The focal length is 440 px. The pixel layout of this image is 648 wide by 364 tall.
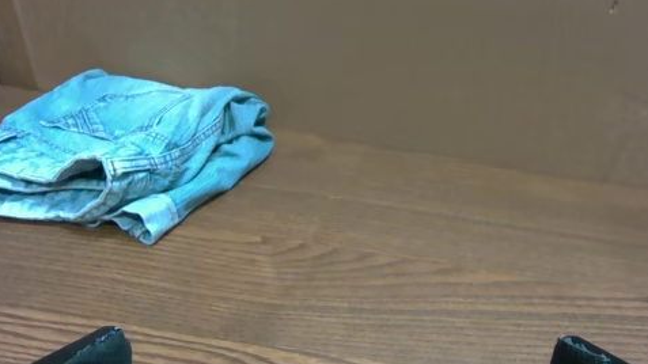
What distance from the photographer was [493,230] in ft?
1.52

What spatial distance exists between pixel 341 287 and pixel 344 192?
0.16 meters

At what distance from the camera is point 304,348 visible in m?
0.30

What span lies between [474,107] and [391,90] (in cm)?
11.2

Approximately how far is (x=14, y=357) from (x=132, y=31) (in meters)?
0.43

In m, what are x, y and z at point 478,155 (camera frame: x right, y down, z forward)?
(0.218, -0.037, 0.612)

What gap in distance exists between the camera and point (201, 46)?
0.58 m

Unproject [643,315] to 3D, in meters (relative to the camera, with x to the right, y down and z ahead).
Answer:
(0.280, 0.117, 0.368)

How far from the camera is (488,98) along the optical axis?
56.7 centimetres

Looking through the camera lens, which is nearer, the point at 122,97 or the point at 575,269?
the point at 575,269

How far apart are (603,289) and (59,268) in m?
0.47

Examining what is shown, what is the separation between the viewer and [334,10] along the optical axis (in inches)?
20.99

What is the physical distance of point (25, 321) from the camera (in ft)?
0.97

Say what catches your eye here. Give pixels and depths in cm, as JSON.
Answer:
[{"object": "brown wall", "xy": [453, 45], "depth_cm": 53.7}]

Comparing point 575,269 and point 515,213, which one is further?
point 515,213

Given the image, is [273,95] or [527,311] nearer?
[527,311]

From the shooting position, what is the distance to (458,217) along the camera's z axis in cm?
47.6

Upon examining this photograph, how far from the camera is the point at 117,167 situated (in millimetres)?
349
